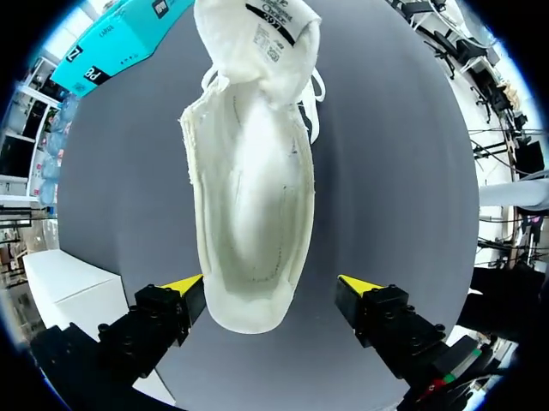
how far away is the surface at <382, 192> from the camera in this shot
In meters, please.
0.189
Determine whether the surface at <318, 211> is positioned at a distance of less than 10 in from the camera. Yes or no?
yes
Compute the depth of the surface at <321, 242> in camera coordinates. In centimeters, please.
18.9
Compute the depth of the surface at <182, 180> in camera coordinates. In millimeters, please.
191
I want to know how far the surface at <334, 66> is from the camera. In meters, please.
0.192
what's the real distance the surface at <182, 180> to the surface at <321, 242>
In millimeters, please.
173
